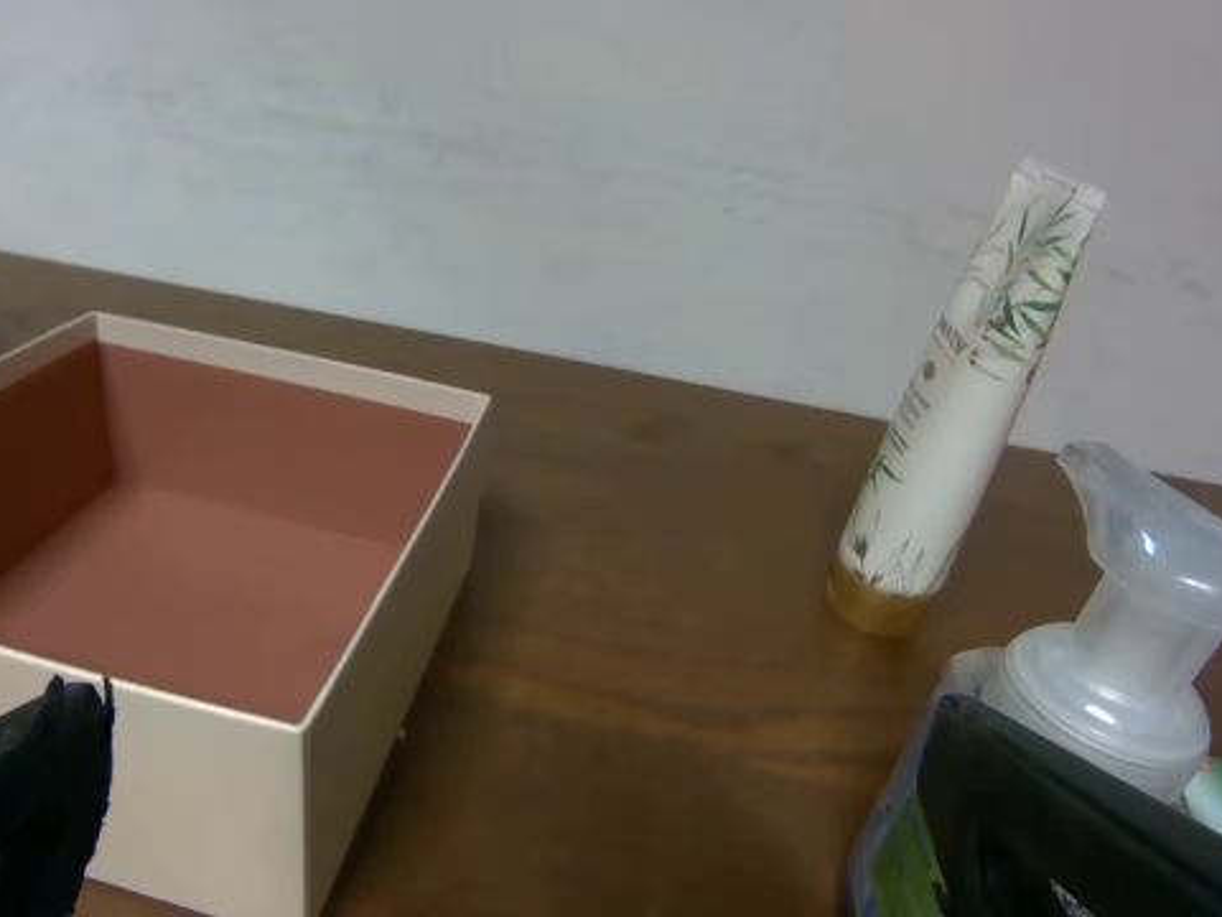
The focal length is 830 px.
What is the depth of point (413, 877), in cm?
25.7
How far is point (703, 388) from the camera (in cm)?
59.9
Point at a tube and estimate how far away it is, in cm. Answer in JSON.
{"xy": [930, 472], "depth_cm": 33.6}
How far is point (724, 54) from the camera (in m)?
0.495
